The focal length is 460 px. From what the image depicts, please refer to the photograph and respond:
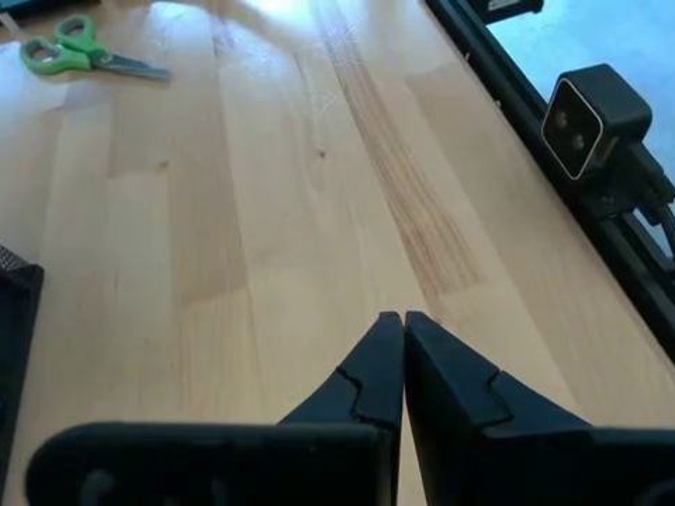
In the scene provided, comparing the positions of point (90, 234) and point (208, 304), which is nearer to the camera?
point (208, 304)

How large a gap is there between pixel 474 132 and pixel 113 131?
287 mm

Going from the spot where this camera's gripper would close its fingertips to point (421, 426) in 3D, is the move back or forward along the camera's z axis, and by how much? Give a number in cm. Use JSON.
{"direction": "back", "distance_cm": 3.1}

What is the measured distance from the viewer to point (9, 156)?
38.6cm

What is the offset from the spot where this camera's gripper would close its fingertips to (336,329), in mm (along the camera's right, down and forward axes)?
(-13, 21, 135)

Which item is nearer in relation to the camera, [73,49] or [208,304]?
[208,304]

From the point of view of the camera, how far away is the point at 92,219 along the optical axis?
0.326 metres

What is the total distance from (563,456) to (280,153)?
0.310 meters

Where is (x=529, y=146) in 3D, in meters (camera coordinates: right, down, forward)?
(0.124, -0.069, 0.291)

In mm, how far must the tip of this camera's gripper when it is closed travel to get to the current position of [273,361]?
144

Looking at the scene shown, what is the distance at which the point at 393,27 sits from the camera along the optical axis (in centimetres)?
38.8

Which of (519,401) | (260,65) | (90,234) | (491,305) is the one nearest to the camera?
(519,401)

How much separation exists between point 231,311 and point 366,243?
0.287 feet

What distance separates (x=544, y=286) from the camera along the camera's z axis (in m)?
0.237

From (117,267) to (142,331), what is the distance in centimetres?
5.5

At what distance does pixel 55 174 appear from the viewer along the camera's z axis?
36.0cm

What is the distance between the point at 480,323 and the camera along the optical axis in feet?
0.760

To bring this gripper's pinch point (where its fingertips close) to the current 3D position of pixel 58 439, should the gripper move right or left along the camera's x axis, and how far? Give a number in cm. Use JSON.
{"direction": "left", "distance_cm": 3.5}

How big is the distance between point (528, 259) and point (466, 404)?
205mm

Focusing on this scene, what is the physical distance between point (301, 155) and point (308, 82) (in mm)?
82

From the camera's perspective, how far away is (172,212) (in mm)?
315

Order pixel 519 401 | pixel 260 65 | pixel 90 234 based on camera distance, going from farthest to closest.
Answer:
pixel 260 65 > pixel 90 234 > pixel 519 401

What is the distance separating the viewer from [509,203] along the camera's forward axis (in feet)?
0.885

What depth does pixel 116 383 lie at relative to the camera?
0.251m

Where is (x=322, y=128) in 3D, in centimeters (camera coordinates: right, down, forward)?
(-1.1, -9.1, 33.3)

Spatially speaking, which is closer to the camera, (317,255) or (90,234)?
(317,255)

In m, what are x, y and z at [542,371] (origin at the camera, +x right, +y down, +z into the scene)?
(0.098, 0.057, 0.213)
